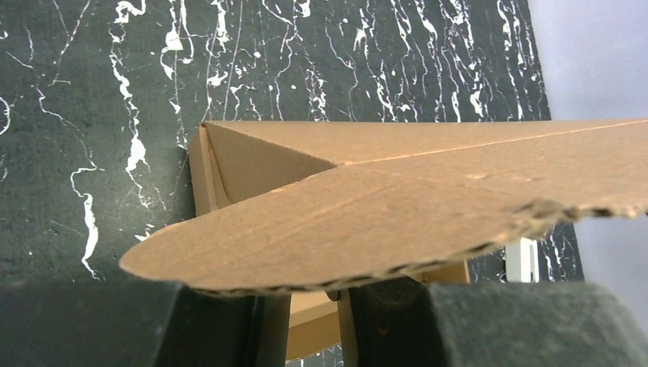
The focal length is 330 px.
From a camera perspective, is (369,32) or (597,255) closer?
(369,32)

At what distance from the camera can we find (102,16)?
27.0 cm

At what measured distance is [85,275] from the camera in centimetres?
24.0

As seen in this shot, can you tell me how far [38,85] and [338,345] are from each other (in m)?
0.340

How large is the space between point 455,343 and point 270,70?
34.5cm

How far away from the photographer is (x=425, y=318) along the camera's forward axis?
0.115ft

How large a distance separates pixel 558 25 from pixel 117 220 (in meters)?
0.828

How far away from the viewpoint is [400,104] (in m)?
0.432

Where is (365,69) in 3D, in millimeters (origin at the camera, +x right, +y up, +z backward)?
(59, 145, -409)

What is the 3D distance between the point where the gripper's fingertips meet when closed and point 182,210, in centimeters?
17.2

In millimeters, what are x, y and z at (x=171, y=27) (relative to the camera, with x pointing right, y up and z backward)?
(-133, 145, -297)

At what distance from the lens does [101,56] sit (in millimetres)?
265

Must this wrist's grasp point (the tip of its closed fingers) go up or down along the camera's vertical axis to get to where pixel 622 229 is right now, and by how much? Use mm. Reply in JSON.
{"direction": "down", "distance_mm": 60}

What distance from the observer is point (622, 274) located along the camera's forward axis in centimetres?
59.0

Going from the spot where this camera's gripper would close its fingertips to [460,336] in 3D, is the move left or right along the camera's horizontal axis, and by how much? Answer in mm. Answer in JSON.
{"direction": "right", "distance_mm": 16}

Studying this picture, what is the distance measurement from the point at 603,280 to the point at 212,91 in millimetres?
751

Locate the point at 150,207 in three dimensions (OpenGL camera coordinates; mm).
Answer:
(-137, -17, -268)

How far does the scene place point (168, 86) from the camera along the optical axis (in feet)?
0.946

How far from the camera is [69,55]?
25.4cm

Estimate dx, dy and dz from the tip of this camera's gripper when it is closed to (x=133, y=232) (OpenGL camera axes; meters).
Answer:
(-0.144, -0.018, -0.110)

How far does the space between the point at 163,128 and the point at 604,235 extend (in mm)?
750

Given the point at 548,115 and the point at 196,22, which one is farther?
the point at 548,115

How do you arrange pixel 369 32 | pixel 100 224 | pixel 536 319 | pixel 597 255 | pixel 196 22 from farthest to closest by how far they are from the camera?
pixel 597 255 → pixel 369 32 → pixel 196 22 → pixel 100 224 → pixel 536 319

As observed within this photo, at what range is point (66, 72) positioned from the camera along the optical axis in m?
0.252

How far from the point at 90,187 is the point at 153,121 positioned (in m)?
0.071

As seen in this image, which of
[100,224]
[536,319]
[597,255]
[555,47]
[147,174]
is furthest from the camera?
[555,47]
